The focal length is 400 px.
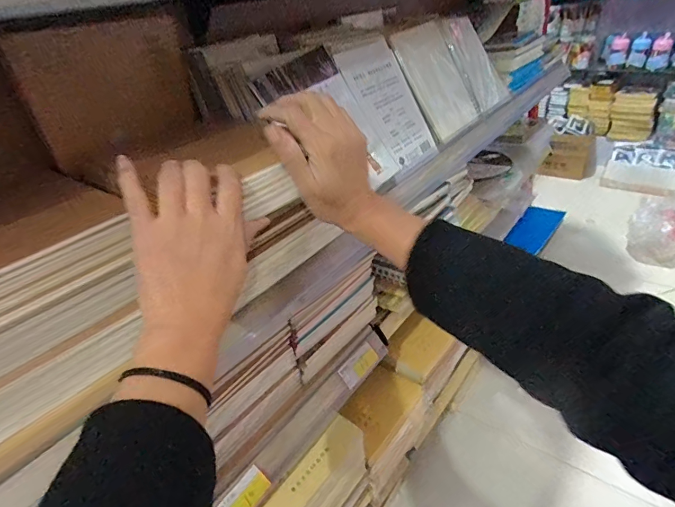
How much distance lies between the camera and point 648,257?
1.528 metres

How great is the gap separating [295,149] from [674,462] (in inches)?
13.60

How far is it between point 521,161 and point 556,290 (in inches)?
40.71

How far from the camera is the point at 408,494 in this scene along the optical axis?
2.912ft

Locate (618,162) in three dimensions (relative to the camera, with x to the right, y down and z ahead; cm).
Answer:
(134.7, -43.8, 192.4)

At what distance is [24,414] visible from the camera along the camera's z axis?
1.080 feet

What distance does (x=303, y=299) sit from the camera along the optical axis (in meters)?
0.570

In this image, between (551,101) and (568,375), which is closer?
(568,375)

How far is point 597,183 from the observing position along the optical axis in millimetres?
1892

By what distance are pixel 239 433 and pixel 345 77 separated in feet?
1.675

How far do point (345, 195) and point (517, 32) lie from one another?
1.012 metres

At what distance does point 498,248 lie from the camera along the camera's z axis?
1.092 ft

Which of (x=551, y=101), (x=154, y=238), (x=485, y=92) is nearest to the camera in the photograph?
(x=154, y=238)

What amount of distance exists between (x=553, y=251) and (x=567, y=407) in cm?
160.5

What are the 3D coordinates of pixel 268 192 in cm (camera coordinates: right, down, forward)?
(-5.9, -5.3, 34.7)

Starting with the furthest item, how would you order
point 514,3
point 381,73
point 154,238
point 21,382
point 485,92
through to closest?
point 514,3
point 485,92
point 381,73
point 21,382
point 154,238

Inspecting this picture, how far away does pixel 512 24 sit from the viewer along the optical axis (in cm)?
105.1

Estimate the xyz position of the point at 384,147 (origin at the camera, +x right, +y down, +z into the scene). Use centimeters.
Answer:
(6.8, -15.3, 58.2)

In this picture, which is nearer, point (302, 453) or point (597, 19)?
point (302, 453)

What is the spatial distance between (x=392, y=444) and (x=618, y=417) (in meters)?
0.539

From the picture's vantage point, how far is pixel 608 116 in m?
1.997

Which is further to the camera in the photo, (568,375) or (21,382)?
(21,382)

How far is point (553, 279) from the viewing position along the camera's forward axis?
0.306 metres
